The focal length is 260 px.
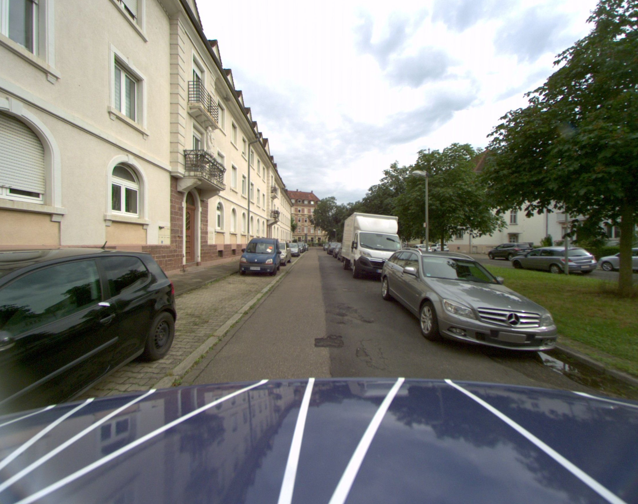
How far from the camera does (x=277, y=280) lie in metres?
11.8

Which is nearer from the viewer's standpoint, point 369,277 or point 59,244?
point 59,244

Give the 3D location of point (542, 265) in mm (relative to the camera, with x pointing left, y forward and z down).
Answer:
(-12402, 15089, 728)

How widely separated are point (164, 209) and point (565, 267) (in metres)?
17.1

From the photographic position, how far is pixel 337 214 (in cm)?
7168

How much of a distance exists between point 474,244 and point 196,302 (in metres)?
40.0

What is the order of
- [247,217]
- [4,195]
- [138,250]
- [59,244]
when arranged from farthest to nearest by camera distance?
[247,217] > [138,250] > [59,244] > [4,195]

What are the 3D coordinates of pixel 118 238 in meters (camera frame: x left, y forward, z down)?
(5.90, 7.61, -0.40)

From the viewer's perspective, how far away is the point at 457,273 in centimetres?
550

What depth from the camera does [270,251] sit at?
45.7 ft

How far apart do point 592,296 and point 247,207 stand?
20.2m

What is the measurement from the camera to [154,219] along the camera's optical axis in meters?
9.16

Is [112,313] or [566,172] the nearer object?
[112,313]

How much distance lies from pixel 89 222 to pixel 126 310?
5.40m

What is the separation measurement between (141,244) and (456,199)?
14.4m

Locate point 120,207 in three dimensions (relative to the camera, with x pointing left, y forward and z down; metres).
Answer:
(6.01, 7.83, -1.35)

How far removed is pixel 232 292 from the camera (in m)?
8.94

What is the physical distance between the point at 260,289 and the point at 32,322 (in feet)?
24.4

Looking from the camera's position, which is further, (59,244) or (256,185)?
(256,185)

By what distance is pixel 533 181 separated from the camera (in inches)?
266

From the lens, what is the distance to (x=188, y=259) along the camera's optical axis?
1218cm

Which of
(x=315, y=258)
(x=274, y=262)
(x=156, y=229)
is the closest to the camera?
(x=156, y=229)

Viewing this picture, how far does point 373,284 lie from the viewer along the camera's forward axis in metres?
10.8
